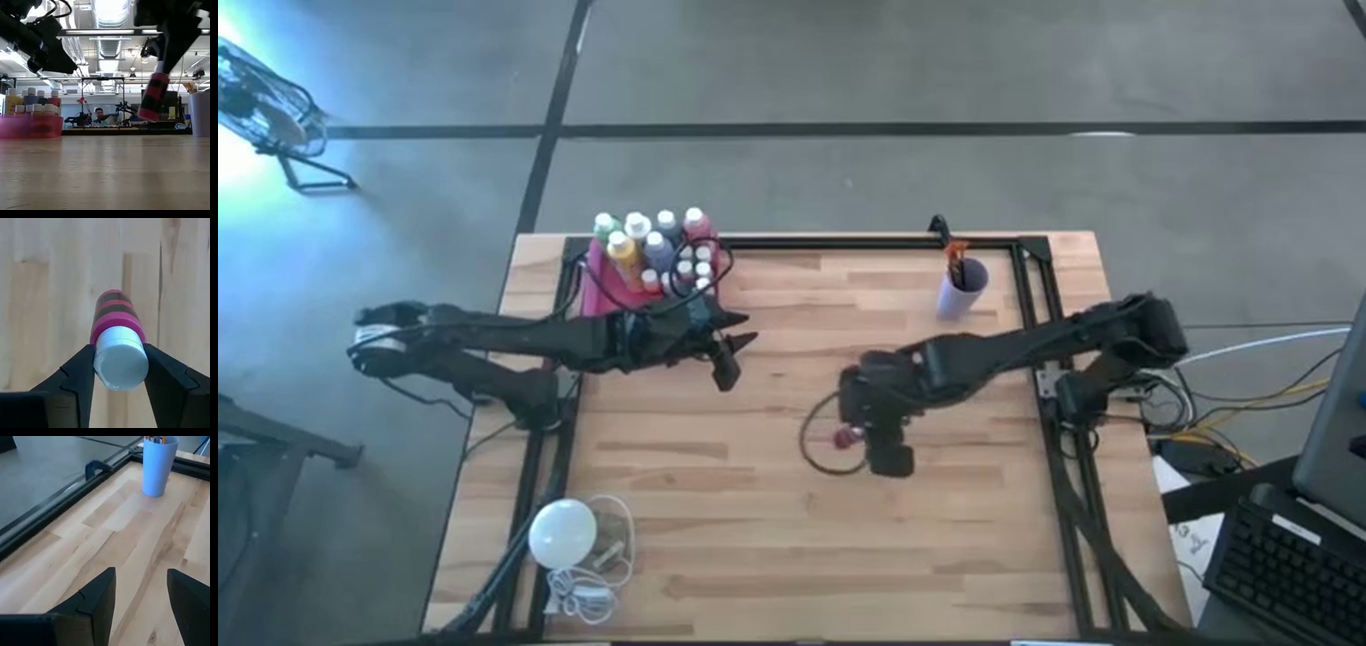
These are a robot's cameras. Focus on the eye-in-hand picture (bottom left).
fingertip distance (the pale blue cup at pixel 158,462) (mm): 365
